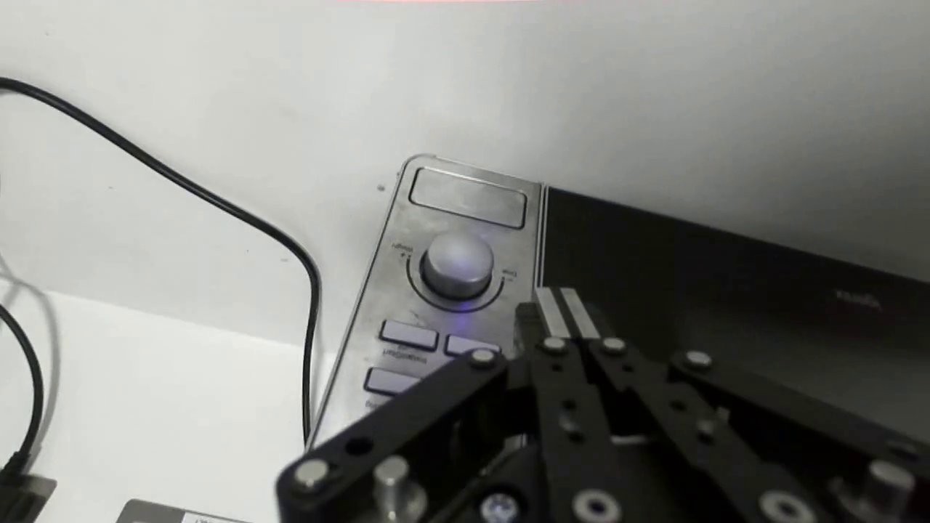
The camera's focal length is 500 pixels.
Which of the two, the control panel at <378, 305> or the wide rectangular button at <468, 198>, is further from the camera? wide rectangular button
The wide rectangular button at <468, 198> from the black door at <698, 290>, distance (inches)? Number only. 4.9
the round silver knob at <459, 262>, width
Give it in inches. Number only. 1.2
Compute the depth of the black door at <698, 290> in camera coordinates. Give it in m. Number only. 0.249
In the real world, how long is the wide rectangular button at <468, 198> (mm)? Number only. 59
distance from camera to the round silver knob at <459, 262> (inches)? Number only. 8.6
